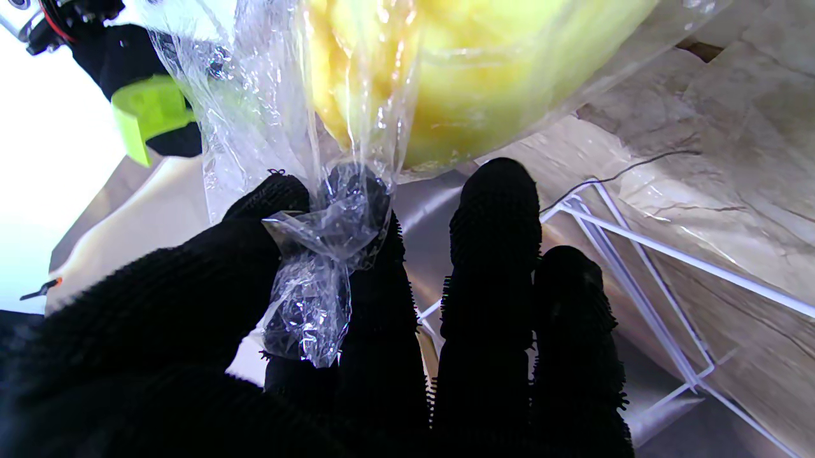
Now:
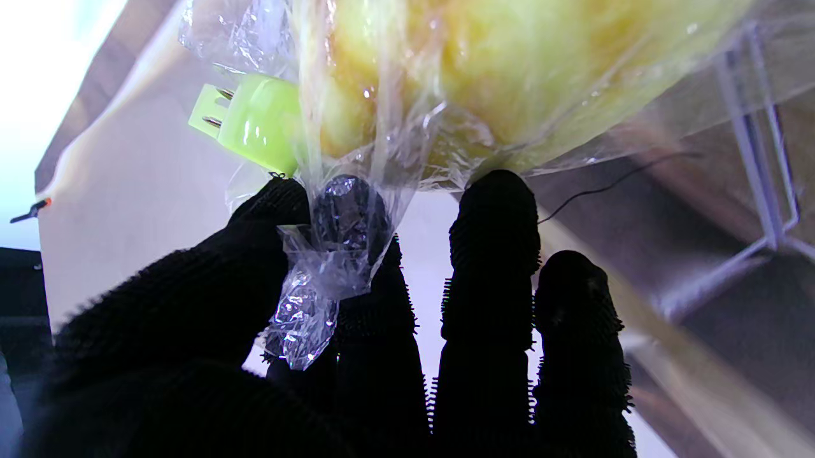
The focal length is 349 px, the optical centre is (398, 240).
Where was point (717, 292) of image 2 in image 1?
[658, 429]
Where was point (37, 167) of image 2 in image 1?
[55, 248]
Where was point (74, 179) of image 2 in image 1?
[88, 262]
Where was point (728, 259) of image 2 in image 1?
[667, 397]
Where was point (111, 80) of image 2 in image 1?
[136, 177]
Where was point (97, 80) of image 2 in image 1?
[123, 175]
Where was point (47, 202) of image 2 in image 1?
[58, 281]
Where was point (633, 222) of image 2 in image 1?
hidden
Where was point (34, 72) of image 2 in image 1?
[69, 167]
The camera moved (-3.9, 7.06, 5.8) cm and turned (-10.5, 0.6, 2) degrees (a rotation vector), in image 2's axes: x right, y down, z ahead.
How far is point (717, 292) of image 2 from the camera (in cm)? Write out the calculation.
In image 1: (658, 429)
Lens distortion: small
Without the rotation = (658, 429) rotated by (10.5, -0.6, -2) degrees = (638, 344)
Shift in x = 638 − 717 = -79 px
Pixels from centre = 638 − 398 = 240 px
Depth = (focal length × move right − pixels from centre × move ahead) / shift = (349 × (-3.9) − 240 × 5.8) / (-79) = (-1361.1 − 1392) / (-79) = -2753.1 / (-79) = 34.8 cm
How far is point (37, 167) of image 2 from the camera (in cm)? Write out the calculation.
In image 1: (55, 248)
Lens distortion: small
Without the rotation = (55, 248) rotated by (10.5, -0.6, -2) degrees = (44, 196)
Shift in y = 196 − 167 = 29 px
Pixels from centre = 196 − 240 = -44 px
Depth = (focal length × move down − pixels from centre × move ahead) / shift = (349 × 7.06 − (-44) × 5.8) / 29 = (2463.94 − (-255.2)) / 29 = 2719.14 / 29 = 93.8 cm
